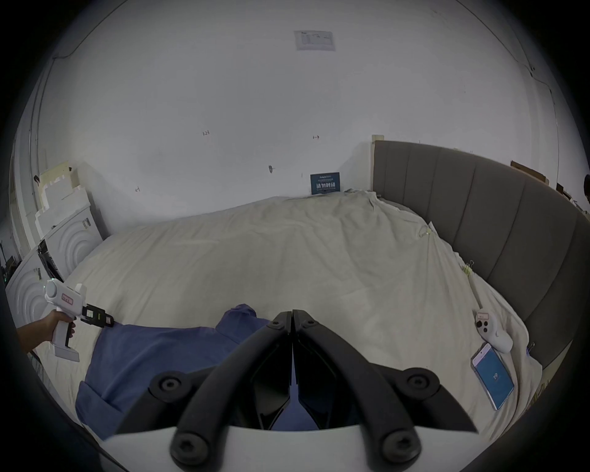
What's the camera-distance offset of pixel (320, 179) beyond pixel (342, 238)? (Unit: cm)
~46.4 centimeters.
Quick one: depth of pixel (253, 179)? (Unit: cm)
~96.1 centimeters.
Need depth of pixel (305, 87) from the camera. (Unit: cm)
~72.1 centimeters.
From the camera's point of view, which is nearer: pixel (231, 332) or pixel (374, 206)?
Pixel (231, 332).
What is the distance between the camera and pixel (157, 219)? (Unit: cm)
~100.3 centimeters.
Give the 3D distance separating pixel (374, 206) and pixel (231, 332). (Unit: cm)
~67.7 centimeters.
